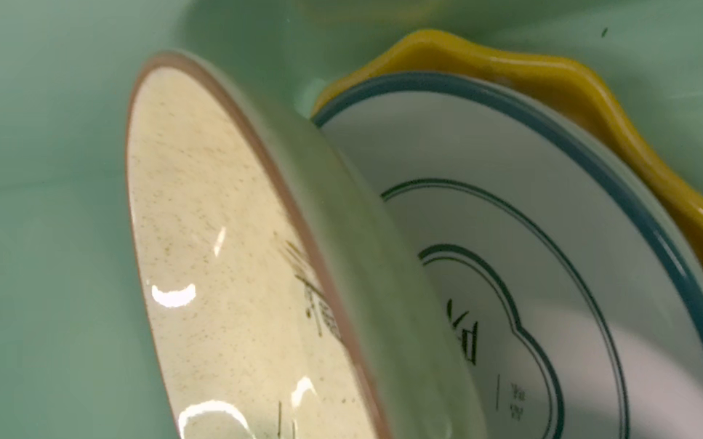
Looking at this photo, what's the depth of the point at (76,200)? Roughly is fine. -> roughly 20 cm
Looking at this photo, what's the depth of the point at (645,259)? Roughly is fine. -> roughly 9 cm
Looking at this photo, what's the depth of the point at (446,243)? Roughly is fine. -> roughly 14 cm
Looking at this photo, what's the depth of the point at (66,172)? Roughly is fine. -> roughly 19 cm
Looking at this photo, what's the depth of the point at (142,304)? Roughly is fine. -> roughly 21 cm
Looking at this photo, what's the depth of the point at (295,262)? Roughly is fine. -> roughly 15 cm
